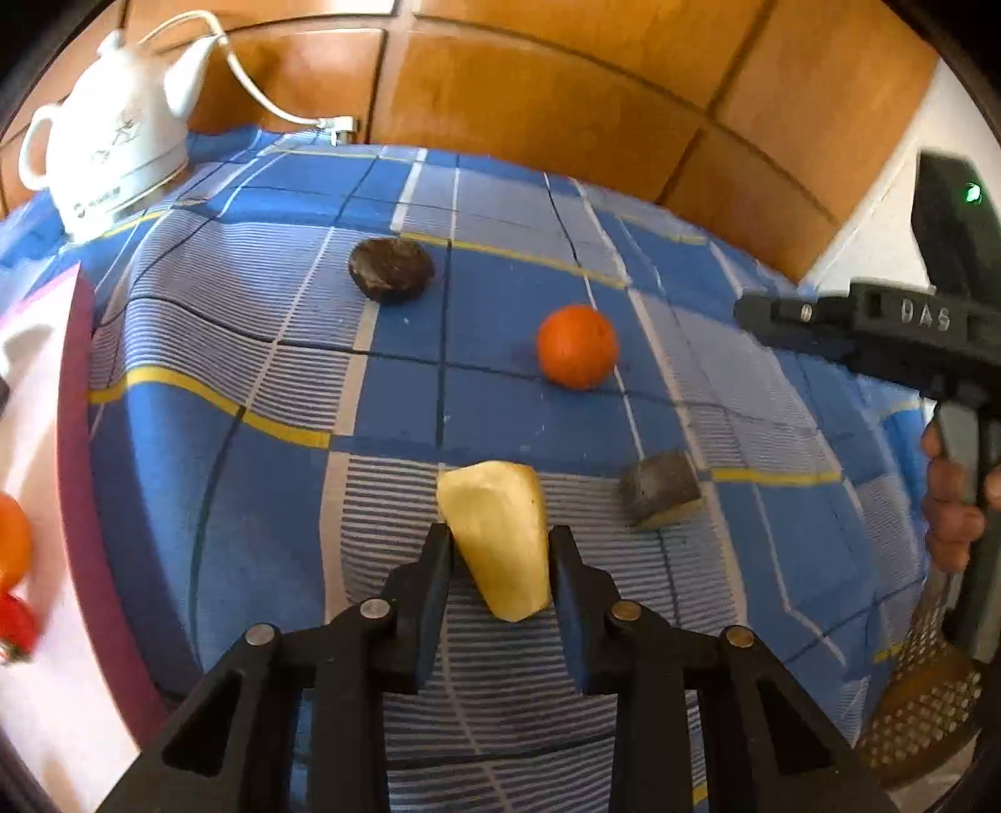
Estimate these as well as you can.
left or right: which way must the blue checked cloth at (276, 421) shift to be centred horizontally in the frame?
Right

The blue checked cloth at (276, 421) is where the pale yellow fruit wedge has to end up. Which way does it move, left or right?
Left

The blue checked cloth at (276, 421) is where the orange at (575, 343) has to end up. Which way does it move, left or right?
Left

